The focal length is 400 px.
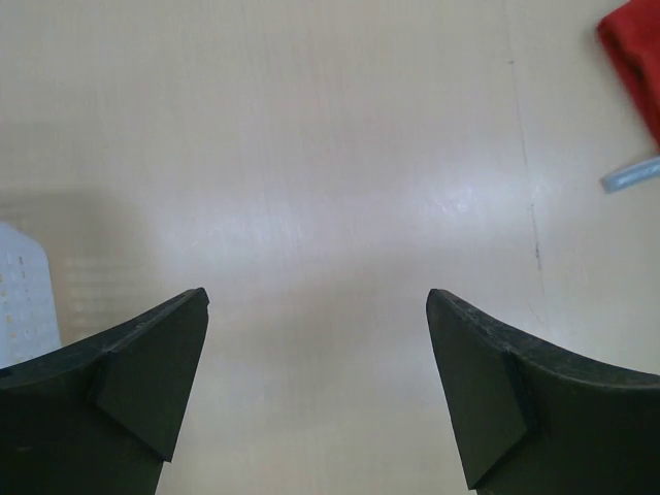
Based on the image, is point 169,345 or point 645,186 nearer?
point 169,345

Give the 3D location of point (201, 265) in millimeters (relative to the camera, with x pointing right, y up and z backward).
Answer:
(-89, -8, -279)

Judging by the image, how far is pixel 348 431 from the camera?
28.0 centimetres

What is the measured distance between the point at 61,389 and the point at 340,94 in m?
0.264

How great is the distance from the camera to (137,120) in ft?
0.919

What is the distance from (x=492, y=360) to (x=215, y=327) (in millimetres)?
223

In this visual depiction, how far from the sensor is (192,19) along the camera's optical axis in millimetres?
285

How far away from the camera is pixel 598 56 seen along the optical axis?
29.4cm

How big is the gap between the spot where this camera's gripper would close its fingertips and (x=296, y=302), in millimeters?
134

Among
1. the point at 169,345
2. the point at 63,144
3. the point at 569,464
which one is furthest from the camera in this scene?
the point at 63,144

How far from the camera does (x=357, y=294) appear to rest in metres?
0.284

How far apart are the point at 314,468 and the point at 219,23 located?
12.77 inches

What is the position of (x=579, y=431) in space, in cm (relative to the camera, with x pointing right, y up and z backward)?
(3.7, -2.7, -5.9)

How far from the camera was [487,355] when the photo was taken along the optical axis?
0.308 ft

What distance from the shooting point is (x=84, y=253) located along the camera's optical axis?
275 mm

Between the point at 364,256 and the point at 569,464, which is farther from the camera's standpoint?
the point at 364,256

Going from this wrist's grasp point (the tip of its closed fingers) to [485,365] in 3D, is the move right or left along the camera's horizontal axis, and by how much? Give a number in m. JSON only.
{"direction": "right", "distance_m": 0.043}

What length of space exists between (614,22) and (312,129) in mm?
230

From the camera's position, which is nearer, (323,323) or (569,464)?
(569,464)

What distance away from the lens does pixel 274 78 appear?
28.6cm

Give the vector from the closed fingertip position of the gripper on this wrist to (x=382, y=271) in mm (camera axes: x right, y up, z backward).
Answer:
(43, 4, -135)

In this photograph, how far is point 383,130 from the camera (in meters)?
0.288

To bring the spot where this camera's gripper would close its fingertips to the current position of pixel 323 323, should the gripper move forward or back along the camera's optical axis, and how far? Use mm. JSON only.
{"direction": "forward", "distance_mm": 132}

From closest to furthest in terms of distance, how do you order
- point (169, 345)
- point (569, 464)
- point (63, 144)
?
point (569, 464) → point (169, 345) → point (63, 144)

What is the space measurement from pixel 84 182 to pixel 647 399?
12.51 inches

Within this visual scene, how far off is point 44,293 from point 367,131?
24.3 cm

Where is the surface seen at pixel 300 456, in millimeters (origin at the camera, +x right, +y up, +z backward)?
(-20, -141, -278)
